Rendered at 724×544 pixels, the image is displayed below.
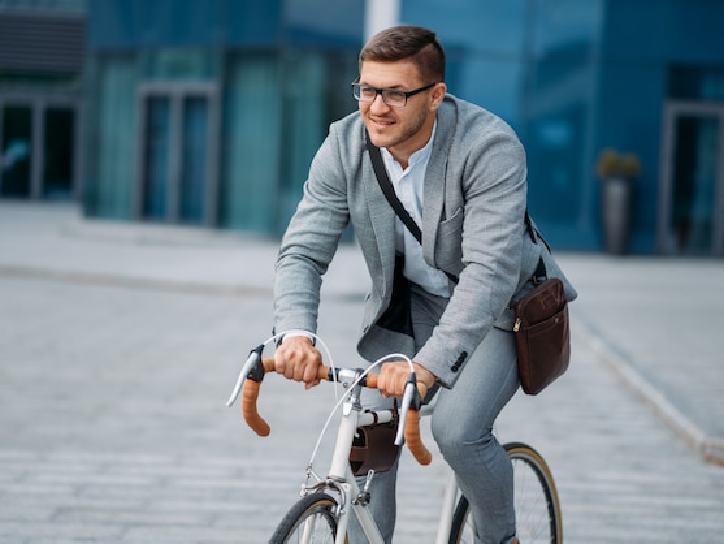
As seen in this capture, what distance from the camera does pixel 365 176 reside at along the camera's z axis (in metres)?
3.31

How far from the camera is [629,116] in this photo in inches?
888

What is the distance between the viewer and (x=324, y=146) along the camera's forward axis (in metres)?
3.40

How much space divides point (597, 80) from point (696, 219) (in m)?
2.98

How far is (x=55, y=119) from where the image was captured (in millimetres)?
35799

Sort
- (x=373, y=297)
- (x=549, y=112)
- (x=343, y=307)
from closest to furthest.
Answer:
1. (x=373, y=297)
2. (x=343, y=307)
3. (x=549, y=112)

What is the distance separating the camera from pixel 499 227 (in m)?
3.19

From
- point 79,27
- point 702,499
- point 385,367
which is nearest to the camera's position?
point 385,367

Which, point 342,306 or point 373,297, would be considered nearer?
point 373,297

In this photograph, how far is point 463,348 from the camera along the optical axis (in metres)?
3.07

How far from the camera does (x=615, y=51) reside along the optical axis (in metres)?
22.6

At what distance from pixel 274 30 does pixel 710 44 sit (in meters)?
7.58

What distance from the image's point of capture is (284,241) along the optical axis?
3.36m

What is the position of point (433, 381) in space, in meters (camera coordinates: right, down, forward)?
(0.16, 0.25, 2.98)

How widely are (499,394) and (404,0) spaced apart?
65.5 ft

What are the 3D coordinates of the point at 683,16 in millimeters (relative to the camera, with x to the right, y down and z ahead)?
(5524, -4395, 22671)

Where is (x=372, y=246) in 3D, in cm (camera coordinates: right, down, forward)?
(3, -6, 337)

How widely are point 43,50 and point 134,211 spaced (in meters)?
11.5

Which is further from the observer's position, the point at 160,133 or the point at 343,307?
the point at 160,133

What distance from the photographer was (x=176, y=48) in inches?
985

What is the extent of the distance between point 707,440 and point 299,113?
56.5 ft

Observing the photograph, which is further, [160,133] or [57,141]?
[57,141]

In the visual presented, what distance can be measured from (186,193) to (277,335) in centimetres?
2199
